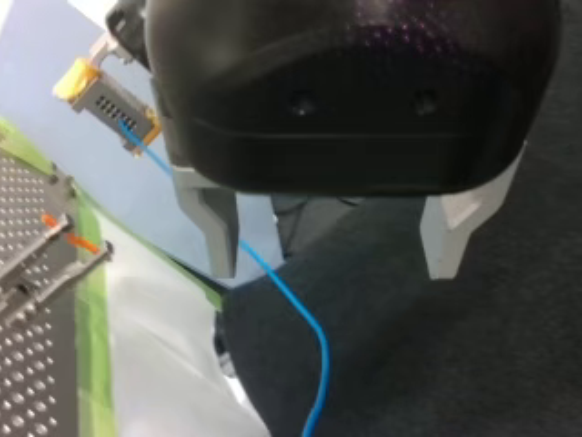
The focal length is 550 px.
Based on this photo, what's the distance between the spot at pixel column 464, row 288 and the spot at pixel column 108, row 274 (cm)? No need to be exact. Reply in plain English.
Just about 47 centimeters.
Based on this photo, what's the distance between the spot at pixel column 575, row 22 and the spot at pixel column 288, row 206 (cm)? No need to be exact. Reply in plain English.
Just about 68 centimeters.
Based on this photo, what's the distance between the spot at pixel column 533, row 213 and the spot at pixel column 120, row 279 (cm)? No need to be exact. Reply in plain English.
Just about 55 centimeters.
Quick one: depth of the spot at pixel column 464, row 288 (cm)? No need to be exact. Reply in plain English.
Roughly 76 centimeters.
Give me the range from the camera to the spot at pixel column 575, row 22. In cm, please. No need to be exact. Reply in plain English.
It's roughly 82 centimeters from the lens.
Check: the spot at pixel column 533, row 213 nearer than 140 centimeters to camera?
yes
